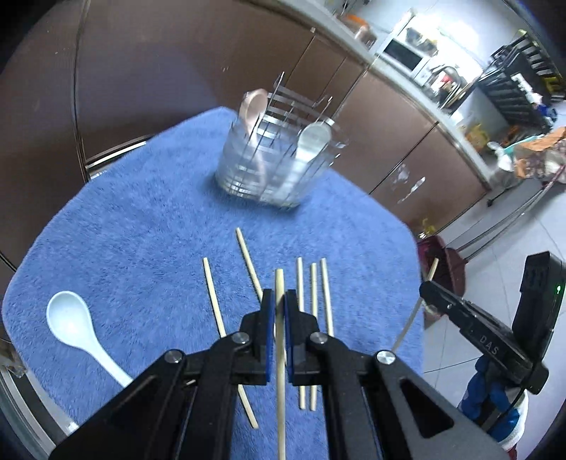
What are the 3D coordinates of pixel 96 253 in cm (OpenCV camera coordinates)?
(-20.3, 1.7, 17.6)

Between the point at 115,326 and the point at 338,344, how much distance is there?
203 millimetres

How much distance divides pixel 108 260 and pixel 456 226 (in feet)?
4.360

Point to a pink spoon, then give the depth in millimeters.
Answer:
[252, 108], 219 millimeters

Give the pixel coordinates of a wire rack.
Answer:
(279, 166)

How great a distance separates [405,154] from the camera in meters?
0.927

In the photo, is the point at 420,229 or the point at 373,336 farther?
the point at 420,229

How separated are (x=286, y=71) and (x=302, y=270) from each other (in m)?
0.548

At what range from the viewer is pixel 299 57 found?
45.6 cm

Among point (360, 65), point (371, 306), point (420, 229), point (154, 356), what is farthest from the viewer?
point (420, 229)

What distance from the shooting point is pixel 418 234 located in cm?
98.2

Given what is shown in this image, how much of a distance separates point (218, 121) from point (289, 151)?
234 millimetres

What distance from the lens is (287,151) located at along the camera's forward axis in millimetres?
260

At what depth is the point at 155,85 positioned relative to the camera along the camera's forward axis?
25.6cm

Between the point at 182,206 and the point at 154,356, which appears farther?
the point at 182,206

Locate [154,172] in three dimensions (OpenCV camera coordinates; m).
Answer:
(-0.180, -0.094, 0.264)

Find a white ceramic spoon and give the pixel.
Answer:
(71, 322)

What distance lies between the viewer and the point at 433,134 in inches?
30.57

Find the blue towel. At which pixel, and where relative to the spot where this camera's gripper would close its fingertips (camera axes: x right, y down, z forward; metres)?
[142,247], offset (-0.154, -0.024, 0.077)

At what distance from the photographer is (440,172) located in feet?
2.785

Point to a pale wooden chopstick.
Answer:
(280, 283)

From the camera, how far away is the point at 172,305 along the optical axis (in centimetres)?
19.3
